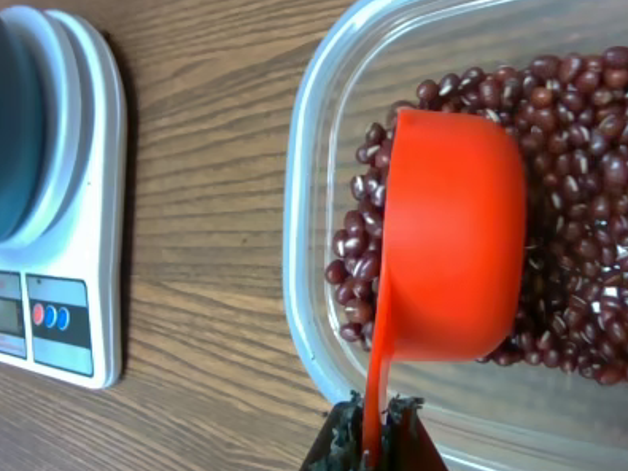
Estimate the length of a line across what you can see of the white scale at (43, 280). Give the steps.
Actual size ≈ 21.3 cm
Edges: (44, 373), (50, 11)
Size in the image = √((50 - 44)² + (373 - 11)²) = 362 px
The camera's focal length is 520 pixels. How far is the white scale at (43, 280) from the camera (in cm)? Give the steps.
Distance from the camera = focal length · actual size / size in the image = 520 · 21.3 / 362 = 30.6 cm
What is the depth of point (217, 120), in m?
0.26
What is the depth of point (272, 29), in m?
0.25
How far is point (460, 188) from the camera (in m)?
0.11
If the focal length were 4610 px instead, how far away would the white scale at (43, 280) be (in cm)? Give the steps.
Distance from the camera = focal length · actual size / size in the image = 4610 · 21.3 / 362 = 271.3 cm
